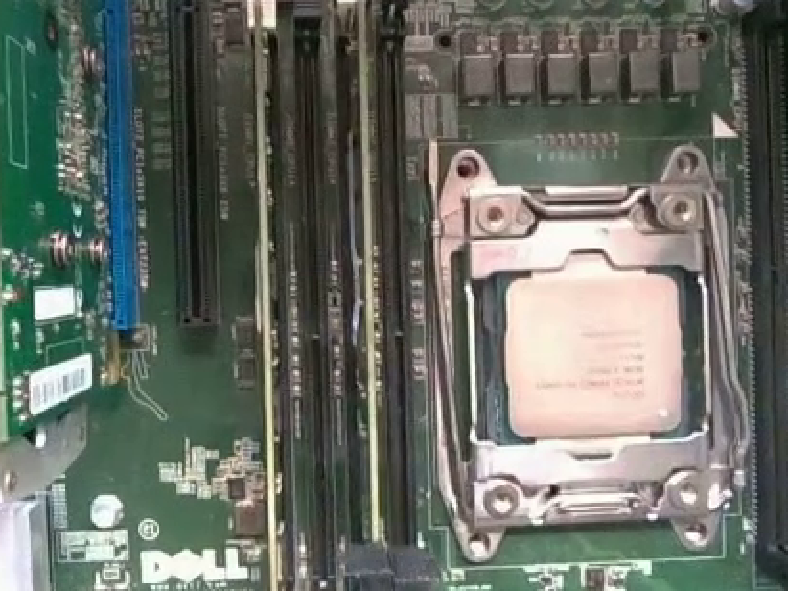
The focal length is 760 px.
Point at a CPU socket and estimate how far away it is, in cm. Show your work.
Location: (593, 405)
Edge pixels: (577, 186), (596, 523)
Span in the image = √((596 − 577)² + (523 − 186)²) = 338 px
Real span ≈ 8.4 cm
Depth = focal length × real span ÷ span in the image = 760 × 8.4 ÷ 338 = 18.9 cm
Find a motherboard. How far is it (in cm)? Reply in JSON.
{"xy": [242, 200], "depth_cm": 19.0}
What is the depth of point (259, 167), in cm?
16.1
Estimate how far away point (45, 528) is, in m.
0.19
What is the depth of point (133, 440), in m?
0.19
